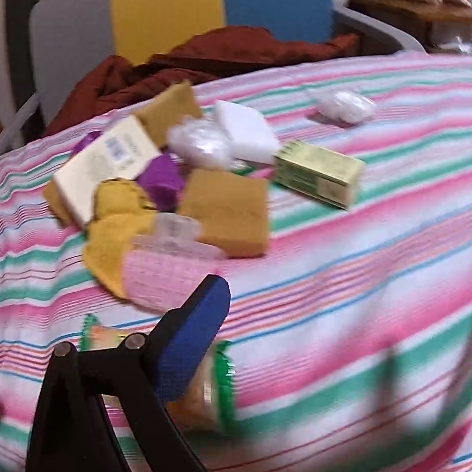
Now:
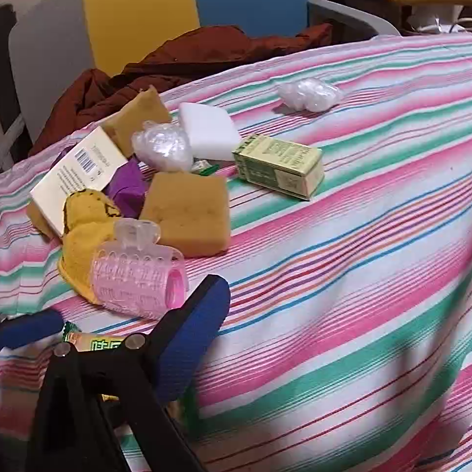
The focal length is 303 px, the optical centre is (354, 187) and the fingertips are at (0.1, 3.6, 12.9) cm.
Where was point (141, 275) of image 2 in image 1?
[180, 273]
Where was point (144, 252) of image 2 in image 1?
[185, 248]
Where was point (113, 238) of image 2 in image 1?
[149, 232]
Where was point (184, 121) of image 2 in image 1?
[220, 119]
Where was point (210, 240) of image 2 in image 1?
[250, 242]
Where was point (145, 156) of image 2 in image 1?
[182, 150]
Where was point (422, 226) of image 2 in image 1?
[455, 242]
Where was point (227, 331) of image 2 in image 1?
[267, 332]
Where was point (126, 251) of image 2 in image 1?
[164, 246]
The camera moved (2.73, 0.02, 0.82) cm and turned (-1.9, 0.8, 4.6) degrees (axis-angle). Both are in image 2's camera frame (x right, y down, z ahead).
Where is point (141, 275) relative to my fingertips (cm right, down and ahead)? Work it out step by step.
In image 1: (180, 273)
Lens distortion: too large to triangulate
Depth by eye ≈ 13.9 cm
Right of the camera ≈ -12.5 cm
Down from the camera ≈ 5.2 cm
Offset = (right, down, depth) - fingertips = (-12.5, 5.2, 13.9) - (0.1, 3.6, 12.9) = (-12.6, 1.6, 1.0) cm
Between the fingers? no
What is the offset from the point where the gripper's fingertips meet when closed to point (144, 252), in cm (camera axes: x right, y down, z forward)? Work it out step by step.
In image 1: (185, 248)
Lens distortion: too large to triangulate
Depth by eye ≈ 14.8 cm
Right of the camera ≈ -12.7 cm
Down from the camera ≈ 3.9 cm
Offset = (right, down, depth) - fingertips = (-12.7, 3.9, 14.8) - (0.1, 3.6, 12.9) = (-12.8, 0.3, 1.9) cm
Between the fingers? no
